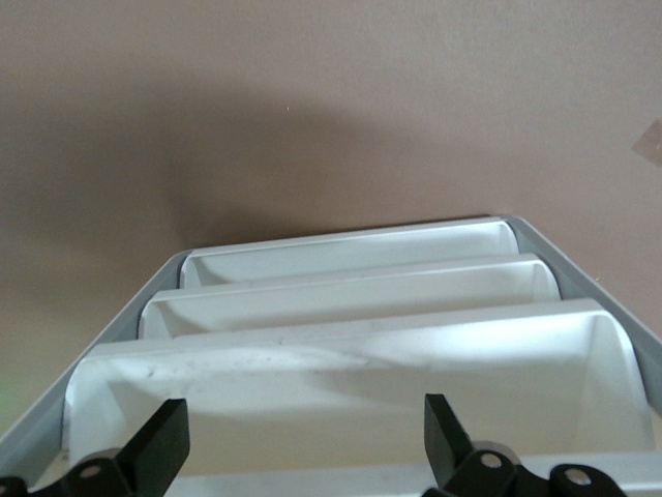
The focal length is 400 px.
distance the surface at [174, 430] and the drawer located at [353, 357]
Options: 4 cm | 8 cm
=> 8 cm
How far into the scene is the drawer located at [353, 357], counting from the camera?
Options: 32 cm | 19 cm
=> 19 cm
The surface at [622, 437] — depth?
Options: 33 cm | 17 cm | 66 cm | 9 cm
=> 17 cm
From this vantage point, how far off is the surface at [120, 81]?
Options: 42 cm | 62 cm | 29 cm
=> 29 cm
